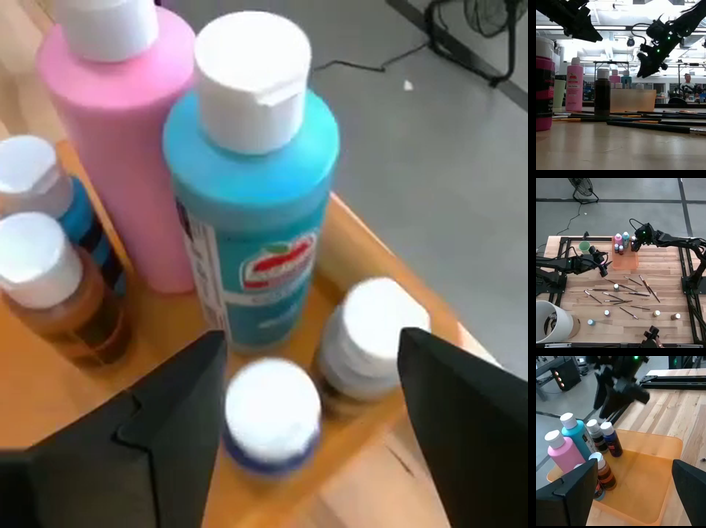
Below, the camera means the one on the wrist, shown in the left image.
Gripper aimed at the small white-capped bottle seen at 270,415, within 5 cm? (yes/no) Yes
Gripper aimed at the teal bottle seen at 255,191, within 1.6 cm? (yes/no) No
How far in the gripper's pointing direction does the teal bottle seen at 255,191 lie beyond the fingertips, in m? 0.026 m
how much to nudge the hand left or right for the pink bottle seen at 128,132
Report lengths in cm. Left 5.5 cm
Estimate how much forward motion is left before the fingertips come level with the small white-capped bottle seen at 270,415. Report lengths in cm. 1.2 cm
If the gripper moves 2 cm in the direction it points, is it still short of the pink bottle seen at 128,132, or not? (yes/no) Yes
